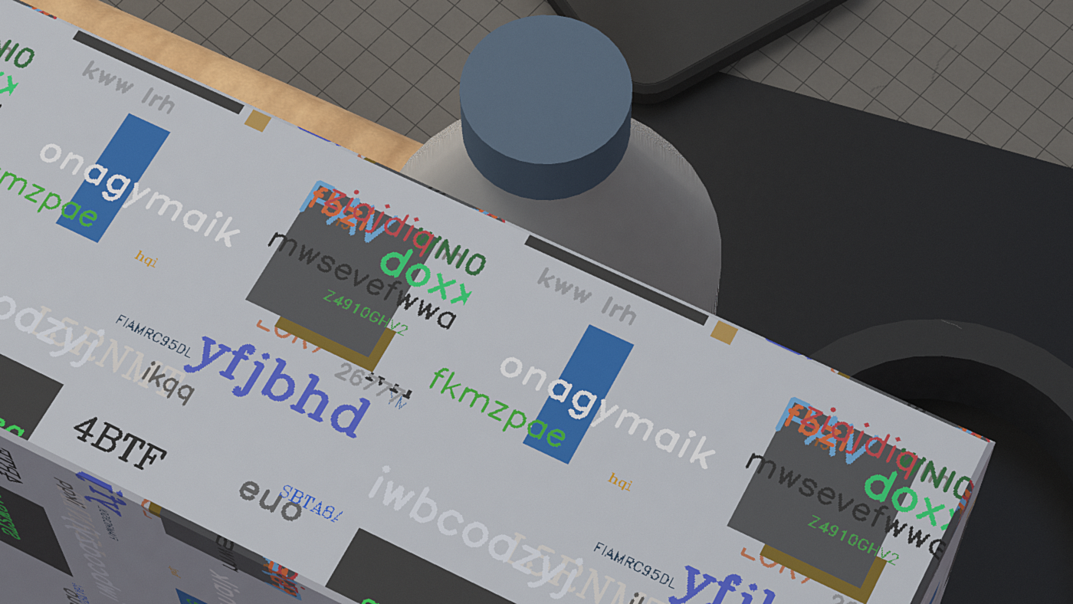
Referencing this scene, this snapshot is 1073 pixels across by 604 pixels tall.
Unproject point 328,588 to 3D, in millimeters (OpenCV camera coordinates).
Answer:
(-26, 36, 357)

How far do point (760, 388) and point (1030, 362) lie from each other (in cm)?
30.4

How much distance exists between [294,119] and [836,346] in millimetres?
143

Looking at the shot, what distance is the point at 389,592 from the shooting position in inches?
14.05

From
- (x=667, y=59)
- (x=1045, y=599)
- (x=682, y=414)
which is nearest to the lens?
(x=682, y=414)

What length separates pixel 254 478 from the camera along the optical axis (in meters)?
0.36

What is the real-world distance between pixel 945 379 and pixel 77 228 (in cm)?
33.3

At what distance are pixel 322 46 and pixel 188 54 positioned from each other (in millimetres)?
44

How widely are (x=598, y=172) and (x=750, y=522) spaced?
0.471ft

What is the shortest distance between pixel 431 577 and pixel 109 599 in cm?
7.3

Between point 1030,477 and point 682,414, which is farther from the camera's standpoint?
point 1030,477

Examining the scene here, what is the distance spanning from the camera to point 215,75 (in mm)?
695

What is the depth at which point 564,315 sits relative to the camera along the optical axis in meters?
0.37

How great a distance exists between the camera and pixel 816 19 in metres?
0.73

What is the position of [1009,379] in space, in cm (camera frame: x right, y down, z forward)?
(11.0, 1.8, 66.2)

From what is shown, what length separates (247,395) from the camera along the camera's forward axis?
36.9 centimetres

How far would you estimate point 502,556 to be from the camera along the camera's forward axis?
1.178 feet

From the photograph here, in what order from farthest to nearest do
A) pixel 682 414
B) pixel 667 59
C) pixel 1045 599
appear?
pixel 667 59
pixel 1045 599
pixel 682 414

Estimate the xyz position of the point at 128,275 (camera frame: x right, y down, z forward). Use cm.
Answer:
(-5.4, -0.4, 37.7)

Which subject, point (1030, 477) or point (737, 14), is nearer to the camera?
point (1030, 477)

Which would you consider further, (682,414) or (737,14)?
(737,14)

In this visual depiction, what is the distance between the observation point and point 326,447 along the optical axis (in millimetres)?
366

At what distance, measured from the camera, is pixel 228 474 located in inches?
14.34
